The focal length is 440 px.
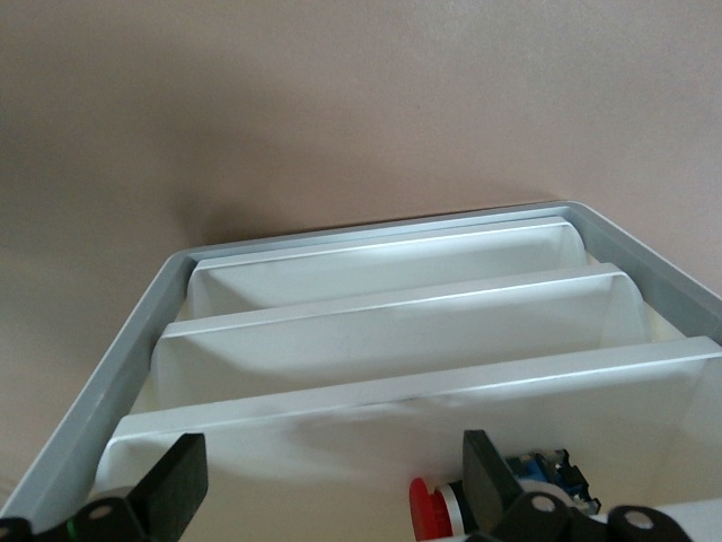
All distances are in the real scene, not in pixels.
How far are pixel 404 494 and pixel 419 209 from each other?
17.7 centimetres

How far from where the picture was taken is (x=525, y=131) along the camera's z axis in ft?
0.907

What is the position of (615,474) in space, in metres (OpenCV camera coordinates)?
(0.121, 0.096, 0.209)

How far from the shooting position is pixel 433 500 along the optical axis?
7.66 inches

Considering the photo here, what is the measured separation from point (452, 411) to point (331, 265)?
0.142 m

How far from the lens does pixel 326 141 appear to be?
27.3 cm

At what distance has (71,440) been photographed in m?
0.161

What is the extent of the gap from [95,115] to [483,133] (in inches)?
9.30

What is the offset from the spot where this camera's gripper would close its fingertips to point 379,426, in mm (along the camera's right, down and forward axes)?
(16, -1, 12)

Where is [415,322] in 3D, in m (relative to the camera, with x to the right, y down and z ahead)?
(0.027, 0.025, 0.234)

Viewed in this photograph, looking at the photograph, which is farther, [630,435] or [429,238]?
[429,238]

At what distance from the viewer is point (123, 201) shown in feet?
0.938

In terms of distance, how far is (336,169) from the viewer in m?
0.283

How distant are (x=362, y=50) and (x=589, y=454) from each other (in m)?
0.241

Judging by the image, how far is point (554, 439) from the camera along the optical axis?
0.194m

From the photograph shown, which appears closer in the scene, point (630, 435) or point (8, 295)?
point (630, 435)

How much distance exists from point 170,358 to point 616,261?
0.819ft

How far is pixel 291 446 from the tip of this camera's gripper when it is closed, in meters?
0.026

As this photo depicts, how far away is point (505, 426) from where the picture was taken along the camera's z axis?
185mm

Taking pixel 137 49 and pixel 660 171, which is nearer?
pixel 137 49

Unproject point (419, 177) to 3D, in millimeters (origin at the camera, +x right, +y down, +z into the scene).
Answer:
(36, -65, 289)

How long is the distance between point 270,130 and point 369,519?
225mm

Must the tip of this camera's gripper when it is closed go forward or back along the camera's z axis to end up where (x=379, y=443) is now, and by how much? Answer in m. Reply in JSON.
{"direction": "forward", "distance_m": 0.019}

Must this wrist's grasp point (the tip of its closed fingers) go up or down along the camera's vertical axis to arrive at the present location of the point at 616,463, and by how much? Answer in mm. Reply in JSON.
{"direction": "down", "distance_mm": 26}

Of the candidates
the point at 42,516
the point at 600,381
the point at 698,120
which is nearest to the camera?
the point at 42,516

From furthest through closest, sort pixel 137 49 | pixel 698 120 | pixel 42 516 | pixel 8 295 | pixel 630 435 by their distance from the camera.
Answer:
pixel 8 295 > pixel 698 120 > pixel 137 49 > pixel 630 435 > pixel 42 516

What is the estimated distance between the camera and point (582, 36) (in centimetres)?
25.0
